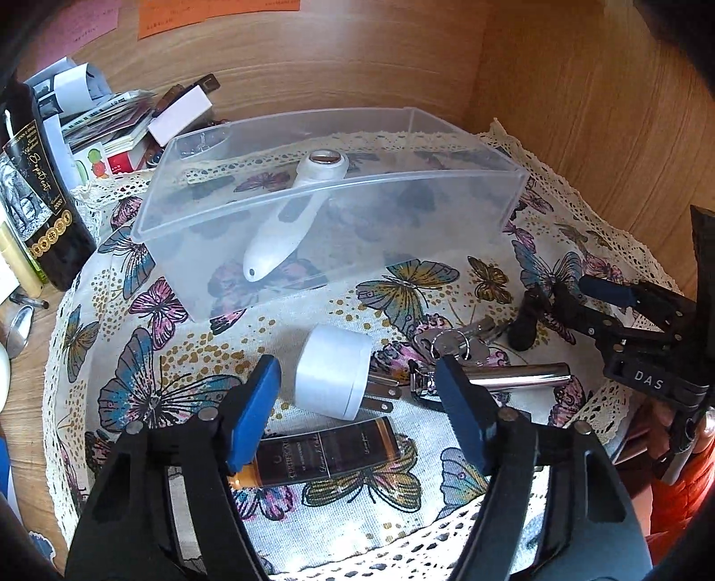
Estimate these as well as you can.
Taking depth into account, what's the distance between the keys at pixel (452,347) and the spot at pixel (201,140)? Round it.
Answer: 27 centimetres
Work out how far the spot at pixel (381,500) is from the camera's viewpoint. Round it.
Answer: 10 centimetres
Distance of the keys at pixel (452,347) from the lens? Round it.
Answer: 15 centimetres
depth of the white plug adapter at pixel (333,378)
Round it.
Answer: 10 centimetres
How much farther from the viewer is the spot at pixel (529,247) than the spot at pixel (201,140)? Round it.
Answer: 3 centimetres
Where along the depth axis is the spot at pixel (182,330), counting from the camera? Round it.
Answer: 14 centimetres
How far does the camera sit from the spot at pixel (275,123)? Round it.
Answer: 21 centimetres
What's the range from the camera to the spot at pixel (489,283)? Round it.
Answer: 19 centimetres
